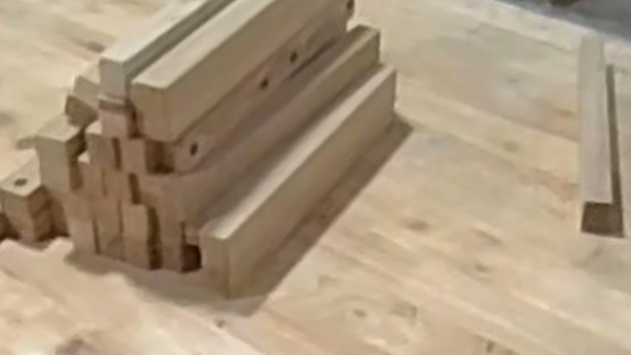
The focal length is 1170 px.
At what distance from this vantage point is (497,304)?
91.5cm

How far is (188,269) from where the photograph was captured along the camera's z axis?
0.946 metres

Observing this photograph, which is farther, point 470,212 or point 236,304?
point 470,212

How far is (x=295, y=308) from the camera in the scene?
0.919 metres

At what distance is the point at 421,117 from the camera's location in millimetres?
1167

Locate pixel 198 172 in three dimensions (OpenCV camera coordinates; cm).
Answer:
(-9.1, -0.4, 91.4)

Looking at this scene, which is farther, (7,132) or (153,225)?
(7,132)

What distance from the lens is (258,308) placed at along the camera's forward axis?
0.918m

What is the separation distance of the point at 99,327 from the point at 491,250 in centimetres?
32.6

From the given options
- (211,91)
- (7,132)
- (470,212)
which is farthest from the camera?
(7,132)

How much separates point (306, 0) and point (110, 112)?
9.30 inches

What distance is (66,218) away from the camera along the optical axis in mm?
981

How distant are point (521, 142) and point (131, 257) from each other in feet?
1.294

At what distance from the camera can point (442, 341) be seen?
88.3cm

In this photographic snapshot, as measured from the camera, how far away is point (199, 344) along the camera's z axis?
2.893 ft

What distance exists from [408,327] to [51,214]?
1.048ft

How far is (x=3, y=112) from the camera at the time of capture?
1165 millimetres

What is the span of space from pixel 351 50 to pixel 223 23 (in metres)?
0.192

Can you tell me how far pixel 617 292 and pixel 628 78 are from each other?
0.356m

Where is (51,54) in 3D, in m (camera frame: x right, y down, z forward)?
(-0.284, -0.132, 1.262)

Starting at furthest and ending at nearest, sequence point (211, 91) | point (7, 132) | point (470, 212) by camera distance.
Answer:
point (7, 132)
point (470, 212)
point (211, 91)

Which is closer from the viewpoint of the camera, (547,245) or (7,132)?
(547,245)

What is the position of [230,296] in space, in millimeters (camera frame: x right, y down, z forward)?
(-67, 94, 927)
